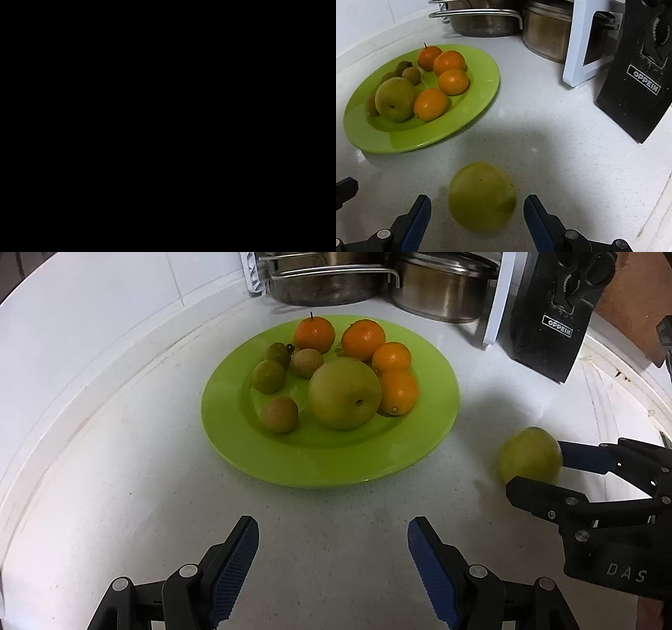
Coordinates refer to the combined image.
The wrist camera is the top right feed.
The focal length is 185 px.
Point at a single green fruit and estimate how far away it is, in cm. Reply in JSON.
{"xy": [482, 196], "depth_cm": 10.6}
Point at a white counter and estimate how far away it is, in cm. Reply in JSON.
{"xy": [579, 157], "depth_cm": 15.9}
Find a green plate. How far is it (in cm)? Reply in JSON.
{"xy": [475, 110], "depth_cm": 18.0}
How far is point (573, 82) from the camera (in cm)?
19.4
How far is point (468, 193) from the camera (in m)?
0.110
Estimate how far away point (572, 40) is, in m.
0.151
